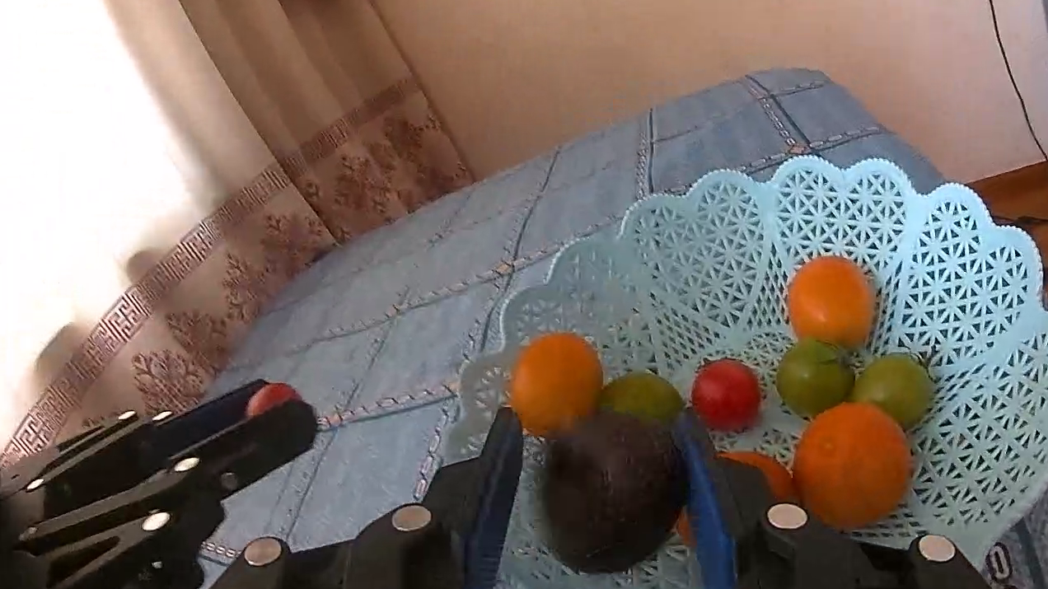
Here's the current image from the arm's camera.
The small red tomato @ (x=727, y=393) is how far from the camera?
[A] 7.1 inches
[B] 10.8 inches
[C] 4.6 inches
A
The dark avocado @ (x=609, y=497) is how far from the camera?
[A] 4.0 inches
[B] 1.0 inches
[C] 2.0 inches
A
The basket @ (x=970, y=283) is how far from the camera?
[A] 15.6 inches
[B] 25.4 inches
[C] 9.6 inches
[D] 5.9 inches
D
